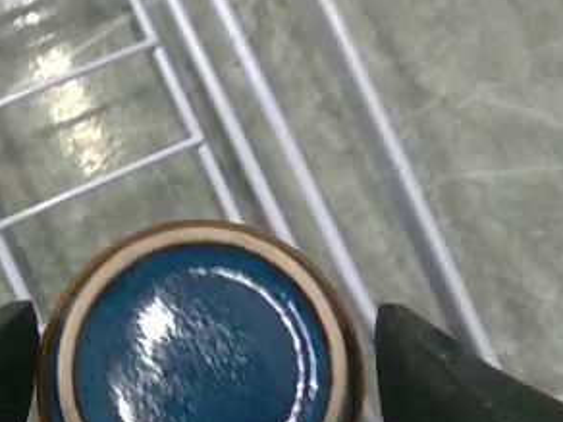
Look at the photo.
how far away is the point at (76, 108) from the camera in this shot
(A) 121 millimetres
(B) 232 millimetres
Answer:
B
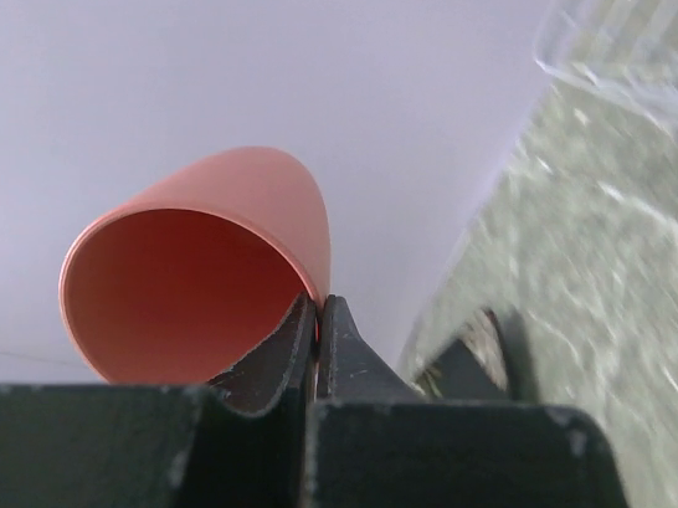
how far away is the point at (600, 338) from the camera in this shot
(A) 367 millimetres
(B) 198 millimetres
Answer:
A
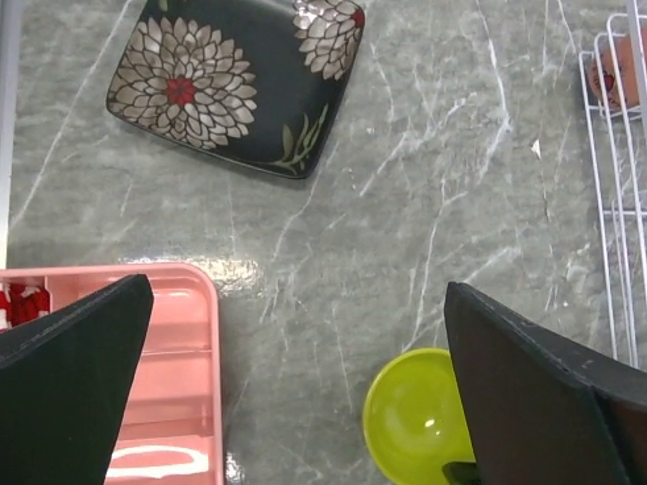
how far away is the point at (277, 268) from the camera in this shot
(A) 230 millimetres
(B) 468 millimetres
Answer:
B
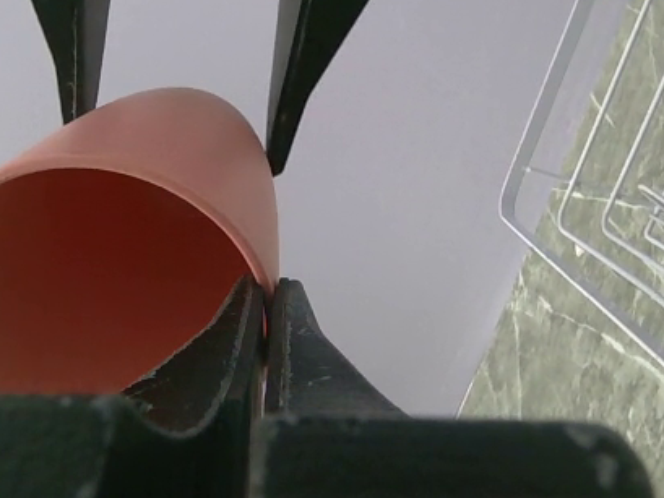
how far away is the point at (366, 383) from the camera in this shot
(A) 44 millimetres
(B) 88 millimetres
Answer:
B
